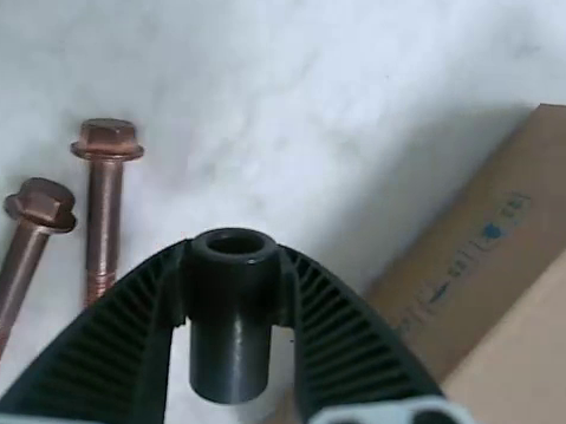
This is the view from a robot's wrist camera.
**Which one is closer to the lens, the cardboard box at <531, 266> or the spot at <75, 243>, in this image?
1: the cardboard box at <531, 266>
2: the spot at <75, 243>**
1

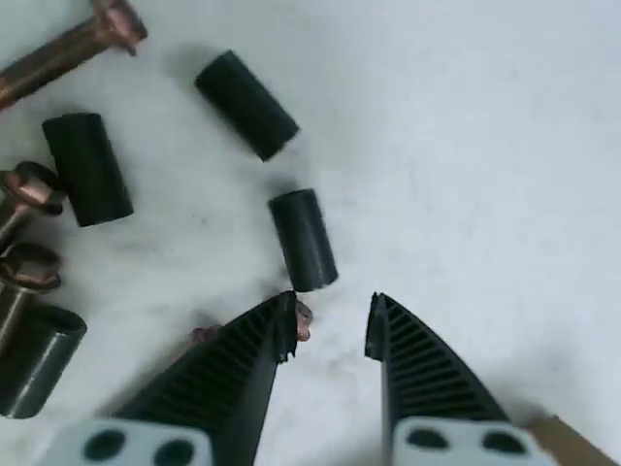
**Which one is closer to the lens, the spot at <502, 266> or the spot at <148, 78>, in this image?
1: the spot at <148, 78>
2: the spot at <502, 266>**
1

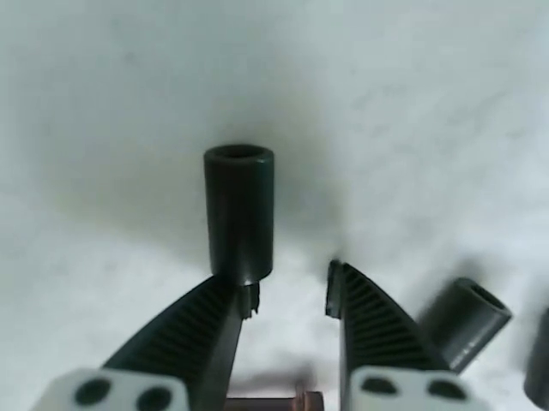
**Which one is closer to the lens, the sleeve at <238, 210> or the bolt at <274, 399>, in this image?
1: the sleeve
2: the bolt**
1

